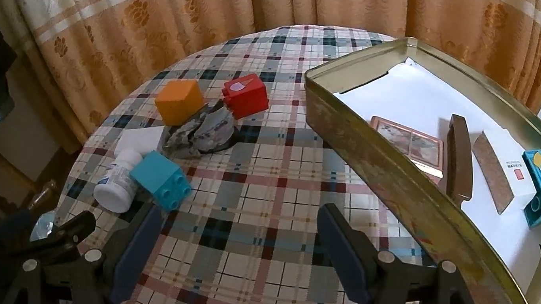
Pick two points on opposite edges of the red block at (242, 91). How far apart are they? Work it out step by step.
True span ≈ 4.4 cm
Edge pixels: (238, 77), (251, 115)
Span in pixels = √((251 − 238)² + (115 − 77)²) = 40 px
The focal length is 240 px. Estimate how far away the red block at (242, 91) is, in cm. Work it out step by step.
Distance from the camera = focal length × true span / span in pixels = 240 × 4.4 / 40 = 26.4 cm
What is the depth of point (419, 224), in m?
0.123
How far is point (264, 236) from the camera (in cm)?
16.6
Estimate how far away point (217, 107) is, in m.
0.220
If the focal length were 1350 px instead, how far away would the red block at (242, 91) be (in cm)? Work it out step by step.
Distance from the camera = focal length × true span / span in pixels = 1350 × 4.4 / 40 = 148.5 cm
